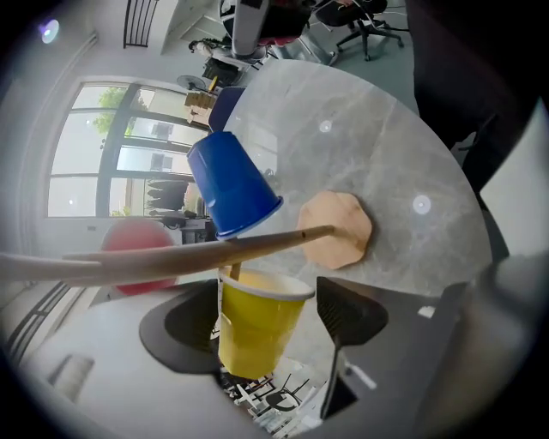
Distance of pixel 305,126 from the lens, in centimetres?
28 centimetres
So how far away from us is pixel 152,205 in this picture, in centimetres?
215 centimetres
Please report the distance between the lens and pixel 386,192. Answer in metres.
0.17 metres
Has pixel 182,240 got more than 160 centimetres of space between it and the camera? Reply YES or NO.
YES
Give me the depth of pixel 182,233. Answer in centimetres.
255 centimetres
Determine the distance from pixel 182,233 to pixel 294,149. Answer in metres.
3.07 metres
